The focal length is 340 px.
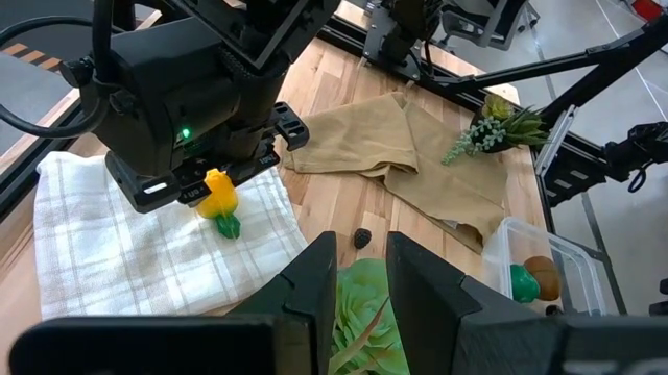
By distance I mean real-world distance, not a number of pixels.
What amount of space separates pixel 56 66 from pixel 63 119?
1430 mm

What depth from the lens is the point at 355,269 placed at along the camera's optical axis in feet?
0.865

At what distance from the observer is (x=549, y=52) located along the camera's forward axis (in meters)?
3.326

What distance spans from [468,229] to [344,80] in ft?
1.126

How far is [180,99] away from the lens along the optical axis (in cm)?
18.6

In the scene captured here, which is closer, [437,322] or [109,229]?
[437,322]

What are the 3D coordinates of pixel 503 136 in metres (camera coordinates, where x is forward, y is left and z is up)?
(0.615, -0.306, 0.098)

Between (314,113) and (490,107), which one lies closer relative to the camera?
(314,113)

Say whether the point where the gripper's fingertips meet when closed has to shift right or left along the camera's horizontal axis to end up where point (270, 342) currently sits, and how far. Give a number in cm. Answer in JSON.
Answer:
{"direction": "left", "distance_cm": 1.7}

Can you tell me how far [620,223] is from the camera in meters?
2.392

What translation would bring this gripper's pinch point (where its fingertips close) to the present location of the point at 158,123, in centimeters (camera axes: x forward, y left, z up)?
(7.4, 10.7, 5.6)

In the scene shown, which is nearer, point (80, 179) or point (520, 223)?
point (80, 179)

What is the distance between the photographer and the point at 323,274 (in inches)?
2.94

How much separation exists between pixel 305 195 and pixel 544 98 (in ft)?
10.567

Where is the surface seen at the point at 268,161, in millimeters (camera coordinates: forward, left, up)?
(321, 64, 27)

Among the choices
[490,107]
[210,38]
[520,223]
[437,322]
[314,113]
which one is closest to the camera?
[437,322]

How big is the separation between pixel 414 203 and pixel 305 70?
30.5 centimetres

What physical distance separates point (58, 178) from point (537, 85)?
353.9cm

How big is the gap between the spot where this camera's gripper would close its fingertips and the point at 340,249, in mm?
338

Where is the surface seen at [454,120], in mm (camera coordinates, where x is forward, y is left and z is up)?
(698, -245, 146)

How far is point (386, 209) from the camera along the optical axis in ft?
1.661

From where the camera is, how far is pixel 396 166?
0.545 m

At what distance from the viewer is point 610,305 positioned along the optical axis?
1.899 meters

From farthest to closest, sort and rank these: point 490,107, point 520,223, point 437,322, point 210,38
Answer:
1. point 490,107
2. point 520,223
3. point 210,38
4. point 437,322

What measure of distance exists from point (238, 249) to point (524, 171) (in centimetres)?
60.2

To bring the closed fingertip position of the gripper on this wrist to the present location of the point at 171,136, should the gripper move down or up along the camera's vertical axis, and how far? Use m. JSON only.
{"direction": "up", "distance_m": 0.050}

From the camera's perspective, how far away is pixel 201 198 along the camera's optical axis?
0.288 metres
